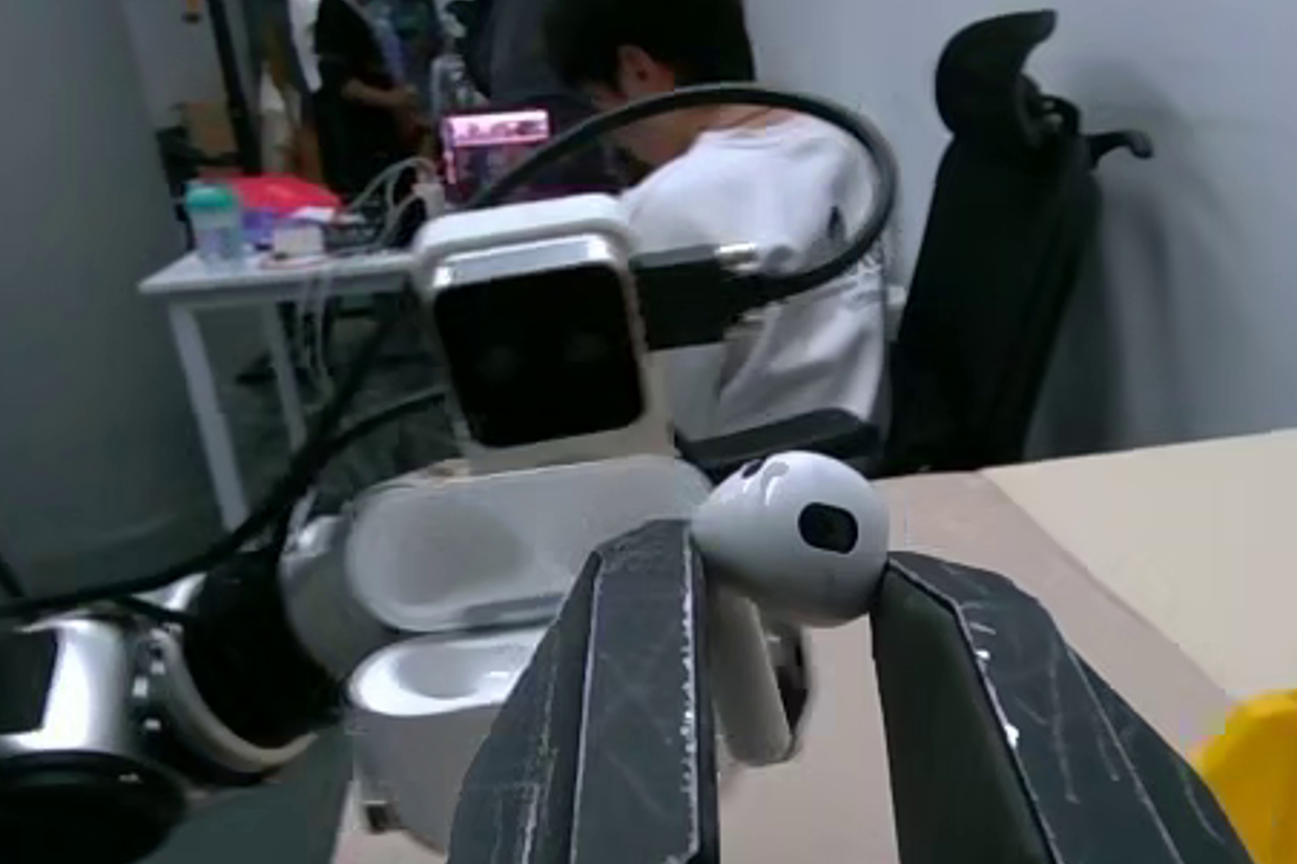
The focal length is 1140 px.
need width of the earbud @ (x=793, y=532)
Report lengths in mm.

Roughly 16 mm.

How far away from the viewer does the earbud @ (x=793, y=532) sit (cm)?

Roughly 9.6 cm.

